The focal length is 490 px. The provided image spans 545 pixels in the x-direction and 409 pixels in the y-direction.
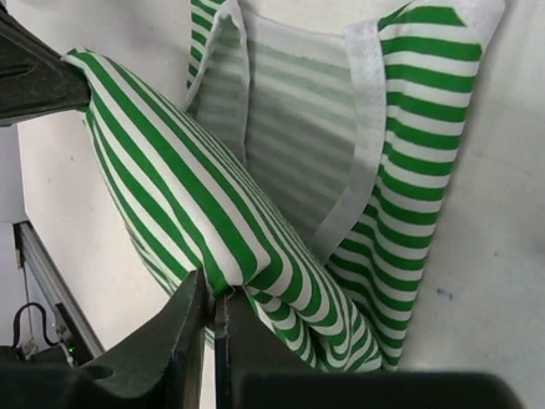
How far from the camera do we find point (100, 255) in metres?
0.516

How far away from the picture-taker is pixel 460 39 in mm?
159

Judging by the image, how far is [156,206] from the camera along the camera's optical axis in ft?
0.571

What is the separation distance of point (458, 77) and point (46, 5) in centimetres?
48.8

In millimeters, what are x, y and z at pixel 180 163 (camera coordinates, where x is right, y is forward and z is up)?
(-34, 179, 15)

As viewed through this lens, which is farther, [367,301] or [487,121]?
[367,301]

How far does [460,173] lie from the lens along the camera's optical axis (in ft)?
0.587

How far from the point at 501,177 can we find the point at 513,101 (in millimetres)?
25

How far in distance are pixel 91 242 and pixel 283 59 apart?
0.375 meters

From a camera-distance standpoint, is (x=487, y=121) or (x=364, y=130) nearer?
(x=487, y=121)

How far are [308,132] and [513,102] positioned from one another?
9.4 cm

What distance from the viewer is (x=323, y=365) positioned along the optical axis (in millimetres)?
194

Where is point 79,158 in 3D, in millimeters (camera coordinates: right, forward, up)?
(-208, 514, 49)

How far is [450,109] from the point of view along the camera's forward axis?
0.167 meters

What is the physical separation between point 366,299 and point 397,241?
3.8cm

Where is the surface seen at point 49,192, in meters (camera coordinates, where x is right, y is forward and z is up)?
(-0.304, 0.645, 0.016)

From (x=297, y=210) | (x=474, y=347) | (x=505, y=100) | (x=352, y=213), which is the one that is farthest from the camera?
(x=297, y=210)

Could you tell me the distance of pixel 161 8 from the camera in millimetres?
322

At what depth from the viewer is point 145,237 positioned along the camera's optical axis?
17.8 cm

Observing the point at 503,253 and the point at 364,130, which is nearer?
the point at 503,253

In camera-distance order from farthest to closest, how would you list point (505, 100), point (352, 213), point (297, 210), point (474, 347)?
point (297, 210) > point (352, 213) > point (474, 347) > point (505, 100)

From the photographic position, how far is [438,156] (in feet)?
0.572

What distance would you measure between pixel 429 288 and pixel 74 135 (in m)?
0.431
